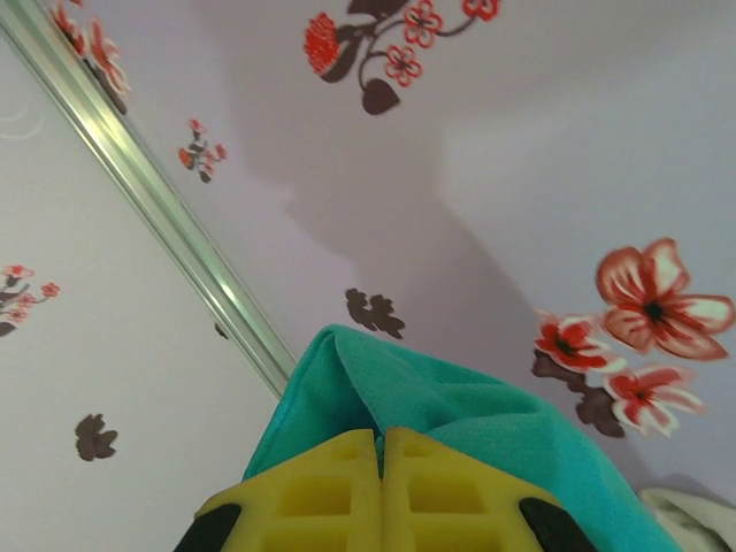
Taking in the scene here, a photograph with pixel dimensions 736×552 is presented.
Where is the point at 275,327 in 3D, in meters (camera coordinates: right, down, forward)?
(-0.103, 0.054, 0.481)

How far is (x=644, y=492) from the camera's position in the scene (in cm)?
29.1

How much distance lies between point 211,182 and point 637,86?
1.067ft

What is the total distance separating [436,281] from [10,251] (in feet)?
1.17

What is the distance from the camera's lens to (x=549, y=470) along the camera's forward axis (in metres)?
0.11

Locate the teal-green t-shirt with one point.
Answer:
(483,415)

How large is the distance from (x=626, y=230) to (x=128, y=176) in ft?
1.37

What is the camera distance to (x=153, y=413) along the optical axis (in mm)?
428

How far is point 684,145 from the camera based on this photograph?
17.2 cm

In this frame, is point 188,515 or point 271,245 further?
point 188,515

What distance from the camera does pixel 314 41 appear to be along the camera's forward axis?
0.24 meters

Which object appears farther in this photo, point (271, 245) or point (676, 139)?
point (271, 245)

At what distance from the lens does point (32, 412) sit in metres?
0.37

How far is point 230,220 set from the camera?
0.41 m

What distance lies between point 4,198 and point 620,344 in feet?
1.56

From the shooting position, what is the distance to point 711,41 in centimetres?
15.1

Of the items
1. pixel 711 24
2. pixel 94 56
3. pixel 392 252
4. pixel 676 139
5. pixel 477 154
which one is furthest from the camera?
pixel 94 56

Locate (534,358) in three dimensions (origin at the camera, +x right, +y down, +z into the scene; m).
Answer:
(0.103, 0.052, 0.283)
